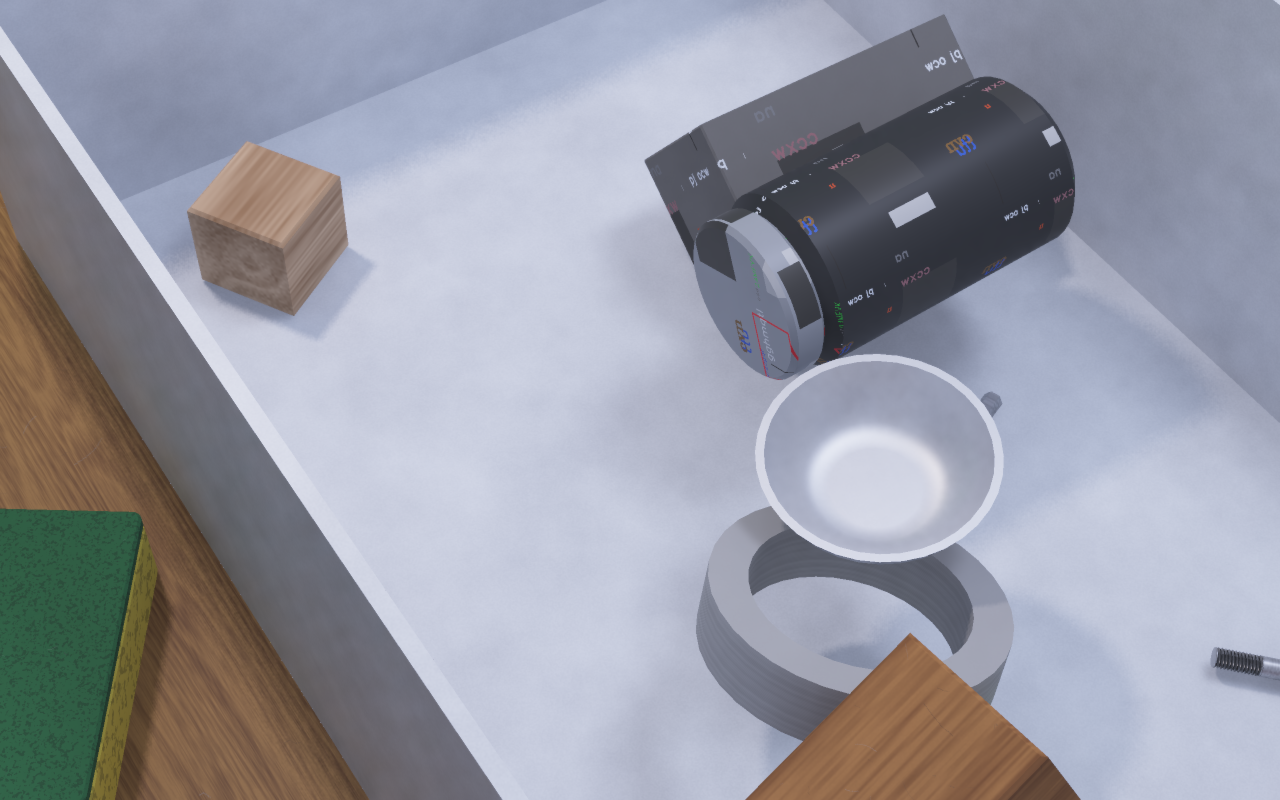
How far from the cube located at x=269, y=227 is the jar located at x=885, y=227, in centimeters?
24.9

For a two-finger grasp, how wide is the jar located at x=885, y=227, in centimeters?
6.8

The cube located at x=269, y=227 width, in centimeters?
6.6

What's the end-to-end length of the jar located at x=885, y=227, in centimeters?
14.7

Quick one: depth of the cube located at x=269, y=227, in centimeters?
72.0

